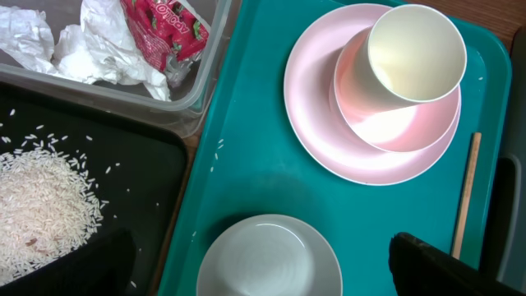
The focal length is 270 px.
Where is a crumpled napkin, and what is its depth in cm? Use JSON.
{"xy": [107, 61], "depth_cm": 21.6}
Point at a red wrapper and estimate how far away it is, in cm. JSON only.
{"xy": [159, 33], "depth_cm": 21.3}
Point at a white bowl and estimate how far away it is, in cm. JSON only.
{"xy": [269, 256], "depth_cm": 26.0}
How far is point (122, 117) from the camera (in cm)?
24.7
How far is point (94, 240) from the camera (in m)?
0.250
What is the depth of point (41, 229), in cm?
24.5
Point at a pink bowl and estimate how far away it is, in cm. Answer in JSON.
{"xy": [386, 123], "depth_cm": 28.0}
